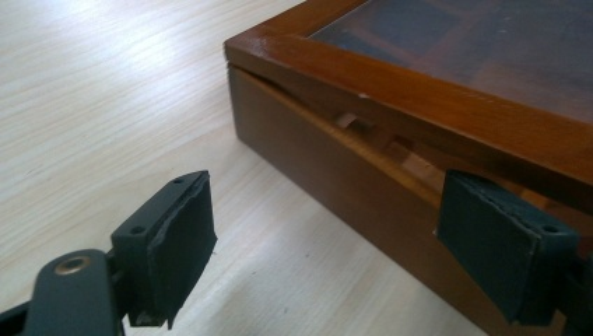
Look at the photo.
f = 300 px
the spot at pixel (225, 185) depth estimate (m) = 0.162
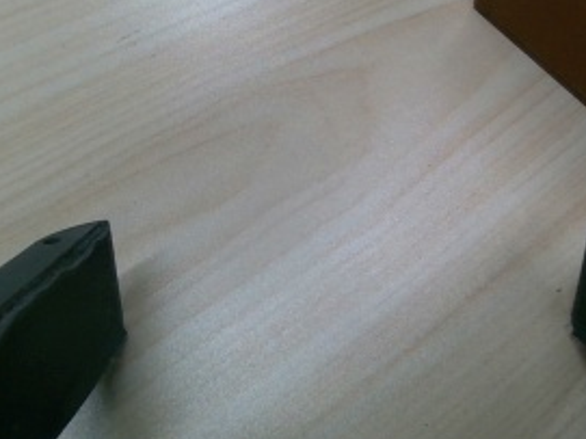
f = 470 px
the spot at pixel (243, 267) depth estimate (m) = 0.105
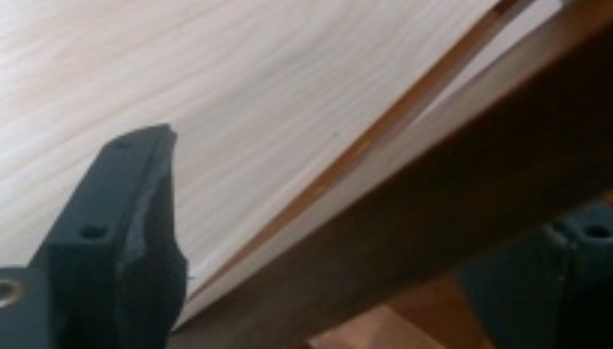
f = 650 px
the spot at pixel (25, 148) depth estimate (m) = 0.274
